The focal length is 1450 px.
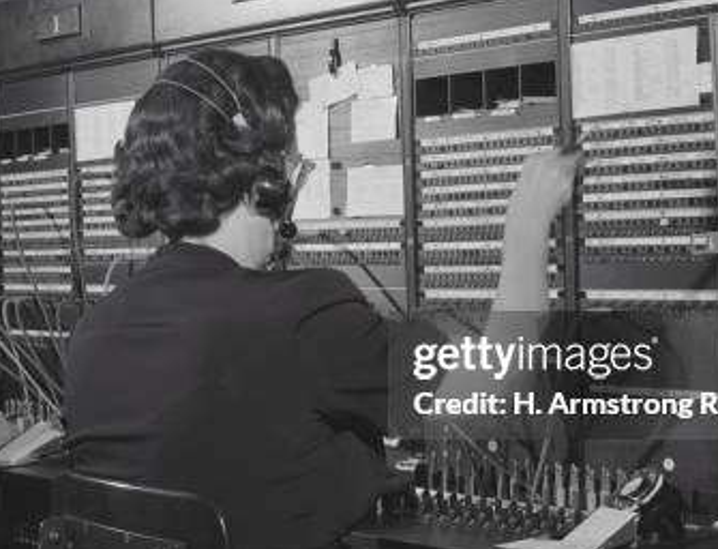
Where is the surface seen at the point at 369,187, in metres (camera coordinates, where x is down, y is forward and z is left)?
(-0.17, 2.89, -0.02)

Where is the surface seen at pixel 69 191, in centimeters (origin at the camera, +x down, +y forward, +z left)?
(-21, 367, 74)

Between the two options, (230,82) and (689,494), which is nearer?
(230,82)

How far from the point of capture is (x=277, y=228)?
1.96 meters

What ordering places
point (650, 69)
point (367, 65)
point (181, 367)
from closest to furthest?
point (181, 367)
point (650, 69)
point (367, 65)

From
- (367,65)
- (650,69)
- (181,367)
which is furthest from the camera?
(367,65)

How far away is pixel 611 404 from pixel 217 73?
1045mm

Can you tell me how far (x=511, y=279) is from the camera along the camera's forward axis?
1873 mm

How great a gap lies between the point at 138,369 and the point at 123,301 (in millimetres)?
104

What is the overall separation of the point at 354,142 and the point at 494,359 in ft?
3.98

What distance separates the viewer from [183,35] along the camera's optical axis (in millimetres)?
3278

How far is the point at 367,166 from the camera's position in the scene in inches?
114

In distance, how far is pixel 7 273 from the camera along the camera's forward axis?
12.9 ft

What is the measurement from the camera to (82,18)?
355 cm

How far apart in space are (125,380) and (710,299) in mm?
1087

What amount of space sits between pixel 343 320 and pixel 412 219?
112cm

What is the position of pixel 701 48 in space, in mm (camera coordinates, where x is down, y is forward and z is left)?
(-369, 2389, -558)

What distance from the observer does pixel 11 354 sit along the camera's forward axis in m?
3.65

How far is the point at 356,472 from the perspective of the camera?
69.4 inches

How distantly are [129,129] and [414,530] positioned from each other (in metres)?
0.90

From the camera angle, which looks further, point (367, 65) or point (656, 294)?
point (367, 65)

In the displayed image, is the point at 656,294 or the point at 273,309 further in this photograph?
the point at 656,294

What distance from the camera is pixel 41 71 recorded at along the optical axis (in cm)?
375
